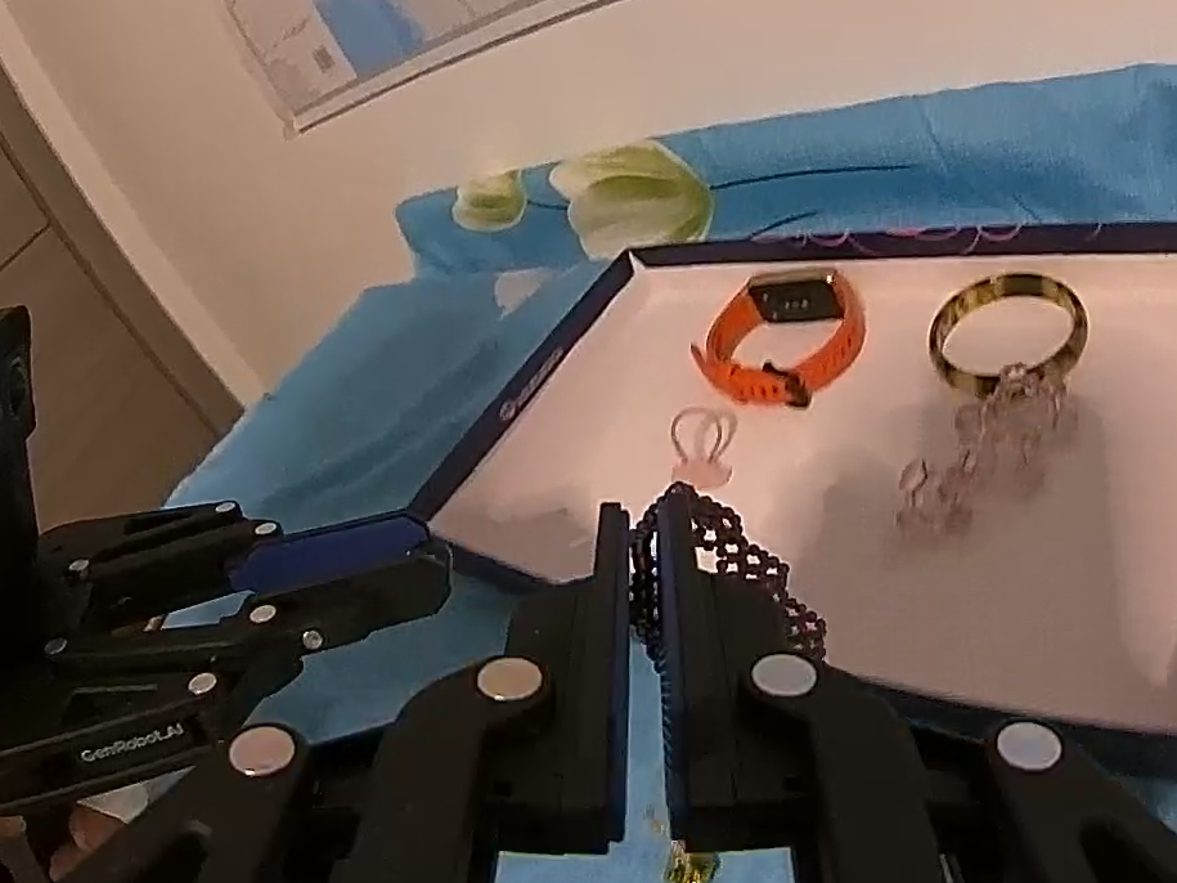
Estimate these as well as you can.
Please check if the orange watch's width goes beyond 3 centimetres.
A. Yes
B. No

A

